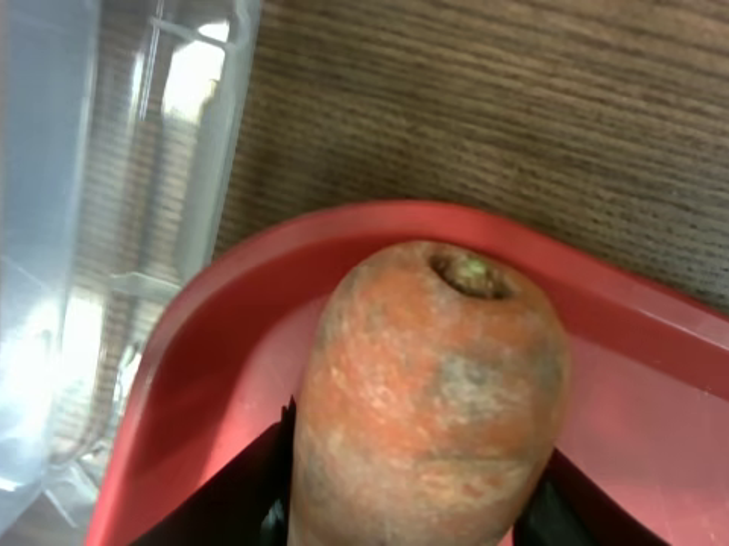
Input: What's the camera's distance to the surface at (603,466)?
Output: 9.7 centimetres
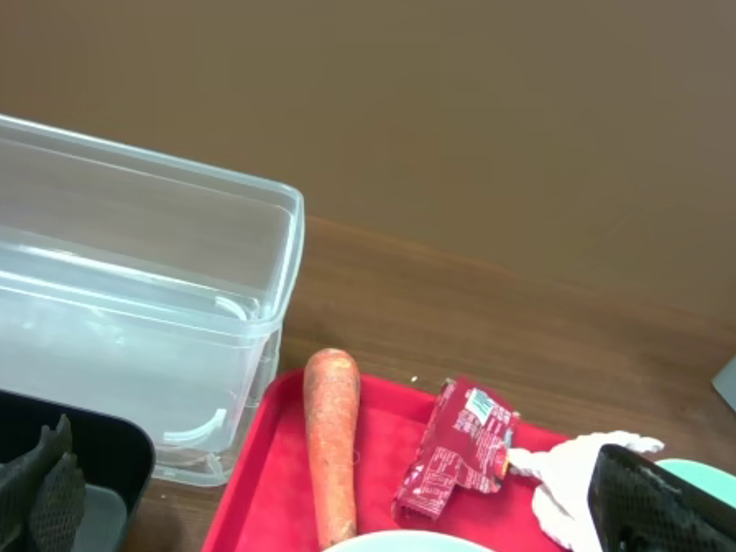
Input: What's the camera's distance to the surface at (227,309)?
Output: 41.0 centimetres
